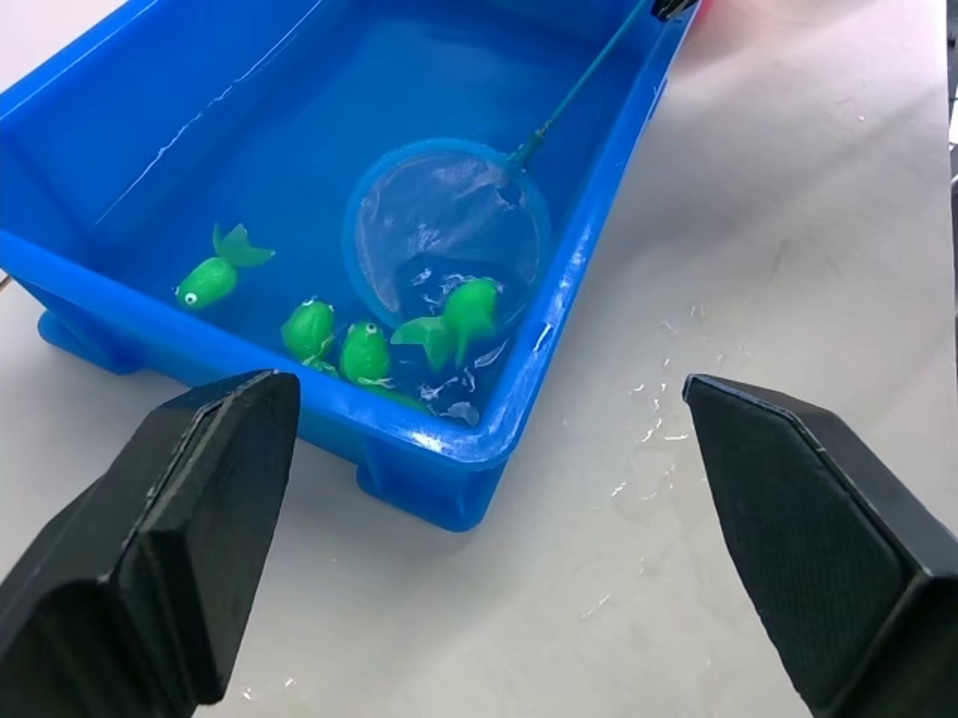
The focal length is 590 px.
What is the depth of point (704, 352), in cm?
24.7
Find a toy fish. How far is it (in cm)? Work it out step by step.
Pixel: (307, 329)
Edges: (282, 330), (333, 330)
Size in the image = 333 - 282 = 51 px
True size ~ 1.7 cm
Depth = focal length * true size / size in the image = 590 * 1.7 / 51 = 19.7 cm
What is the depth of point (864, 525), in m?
0.059
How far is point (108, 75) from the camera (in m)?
0.195
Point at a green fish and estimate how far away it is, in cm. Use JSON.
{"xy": [211, 280], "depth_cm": 20.7}
